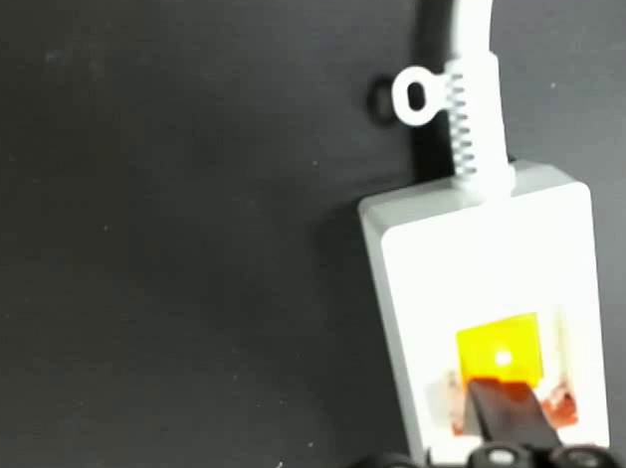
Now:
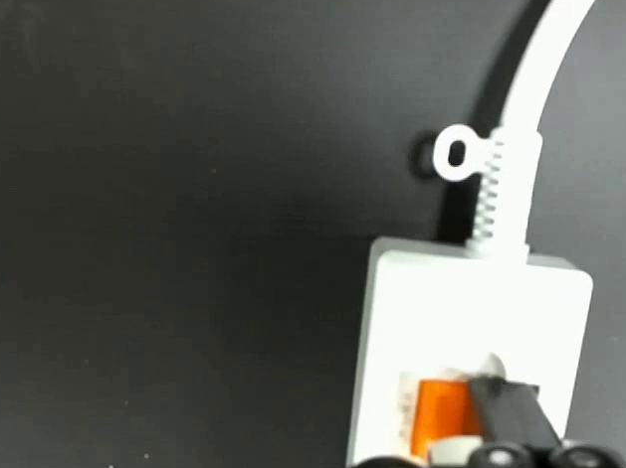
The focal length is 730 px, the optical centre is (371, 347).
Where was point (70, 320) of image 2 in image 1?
[211, 341]
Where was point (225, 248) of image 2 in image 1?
[343, 233]
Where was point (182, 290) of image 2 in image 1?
[311, 283]
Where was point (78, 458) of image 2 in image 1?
[249, 461]
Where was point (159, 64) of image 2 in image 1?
[240, 67]
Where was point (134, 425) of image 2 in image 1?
[294, 418]
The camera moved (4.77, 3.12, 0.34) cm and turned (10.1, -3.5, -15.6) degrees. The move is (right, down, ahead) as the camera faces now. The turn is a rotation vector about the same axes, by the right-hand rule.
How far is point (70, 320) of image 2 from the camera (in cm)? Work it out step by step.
Match in image 1: (211, 341)
Lens distortion: small
With the camera's turn undone = (211, 341) rotated by (-10.1, 3.5, 15.6) degrees = (246, 432)
Shift in x = 246 - 70 = 176 px
Pixels from centre = 246 - 371 = -125 px
Depth = (focal length * move right - pixels from centre * move ahead) / shift = (730 * 4.77 - (-125) * 0.34) / 176 = (3482.1 - (-42.5)) / 176 = 3524.6 / 176 = 20.0 cm
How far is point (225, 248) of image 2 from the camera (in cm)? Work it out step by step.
Match in image 1: (343, 233)
Lens distortion: small
With the camera's turn undone = (343, 233) rotated by (-10.1, 3.5, 15.6) degrees = (401, 364)
Shift in x = 401 - 225 = 176 px
Pixels from centre = 401 - 371 = 30 px
Depth = (focal length * move right - pixels from centre * move ahead) / shift = (730 * 4.77 - 30 * 0.34) / 176 = (3482.1 - 10.2) / 176 = 3471.9 / 176 = 19.7 cm
